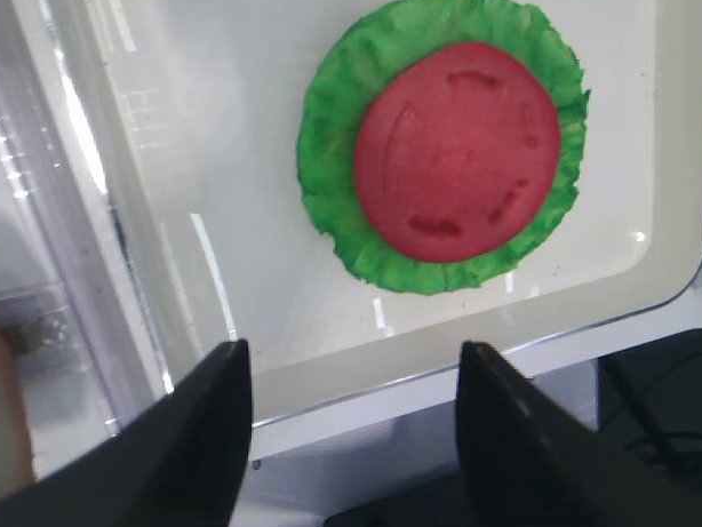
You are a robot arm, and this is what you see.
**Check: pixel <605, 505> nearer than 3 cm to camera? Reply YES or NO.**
NO

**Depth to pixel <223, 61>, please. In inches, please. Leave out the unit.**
8.0

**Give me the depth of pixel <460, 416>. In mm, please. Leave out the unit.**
119

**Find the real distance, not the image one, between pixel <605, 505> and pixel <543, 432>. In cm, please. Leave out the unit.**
1.8

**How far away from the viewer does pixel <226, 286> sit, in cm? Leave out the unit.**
23.5

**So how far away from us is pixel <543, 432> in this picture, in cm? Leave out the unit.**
8.2

